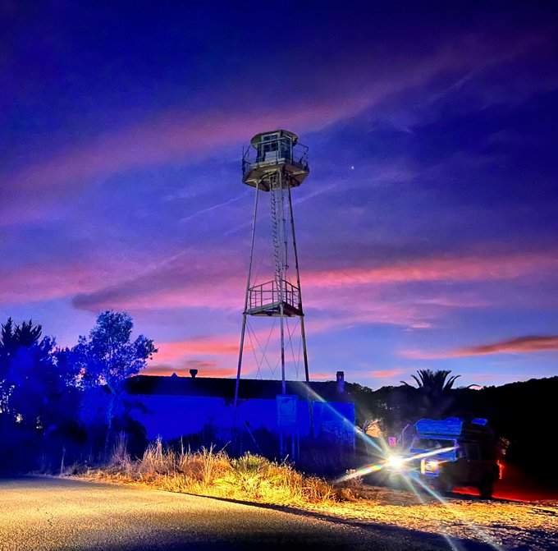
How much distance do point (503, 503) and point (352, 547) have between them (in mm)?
10411

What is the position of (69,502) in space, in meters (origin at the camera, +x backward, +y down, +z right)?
(-11.77, 4.24, -3.92)

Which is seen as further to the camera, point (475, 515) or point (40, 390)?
point (40, 390)

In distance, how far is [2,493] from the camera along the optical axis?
13180 millimetres

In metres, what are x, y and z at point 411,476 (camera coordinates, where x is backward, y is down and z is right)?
(-18.73, 5.99, 3.95)

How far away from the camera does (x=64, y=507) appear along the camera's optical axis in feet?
36.1

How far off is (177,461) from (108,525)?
371 inches

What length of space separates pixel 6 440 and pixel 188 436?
8.97 m

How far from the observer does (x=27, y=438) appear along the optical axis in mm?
30734

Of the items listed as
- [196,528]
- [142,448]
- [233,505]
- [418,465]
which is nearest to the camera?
[196,528]

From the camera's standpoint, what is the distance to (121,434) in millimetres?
26844

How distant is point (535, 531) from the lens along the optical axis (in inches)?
407

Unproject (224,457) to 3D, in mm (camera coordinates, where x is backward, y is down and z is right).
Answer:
(-16969, 4915, -1472)

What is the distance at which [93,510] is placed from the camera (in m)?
10.6

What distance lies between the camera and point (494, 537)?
937 cm

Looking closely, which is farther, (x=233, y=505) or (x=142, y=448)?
(x=142, y=448)

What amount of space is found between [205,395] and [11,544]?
32905 millimetres

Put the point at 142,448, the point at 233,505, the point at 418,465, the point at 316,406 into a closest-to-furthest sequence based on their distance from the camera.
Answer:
the point at 233,505 → the point at 418,465 → the point at 142,448 → the point at 316,406

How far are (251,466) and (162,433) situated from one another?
77.0 ft

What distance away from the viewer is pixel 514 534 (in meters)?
9.83

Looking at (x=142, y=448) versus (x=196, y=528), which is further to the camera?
(x=142, y=448)

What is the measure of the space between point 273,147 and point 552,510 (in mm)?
22712

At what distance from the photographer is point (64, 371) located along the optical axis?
32.9m
